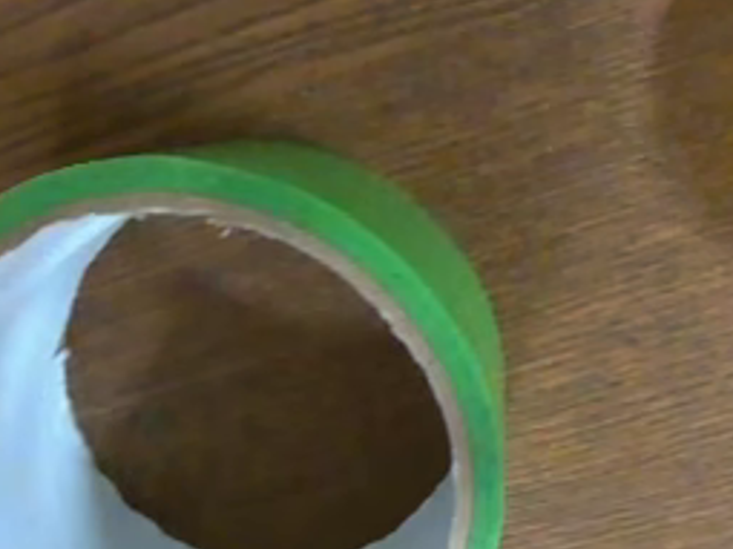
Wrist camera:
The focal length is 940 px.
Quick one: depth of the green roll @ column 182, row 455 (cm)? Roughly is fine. About 18 centimetres from the camera.
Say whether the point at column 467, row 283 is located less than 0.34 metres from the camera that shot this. yes
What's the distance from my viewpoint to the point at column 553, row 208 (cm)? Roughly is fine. 16 centimetres, roughly.
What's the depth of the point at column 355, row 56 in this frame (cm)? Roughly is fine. It's roughly 16 centimetres from the lens.
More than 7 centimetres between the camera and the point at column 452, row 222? yes
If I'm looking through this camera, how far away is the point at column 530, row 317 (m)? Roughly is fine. It's about 0.17 metres away.
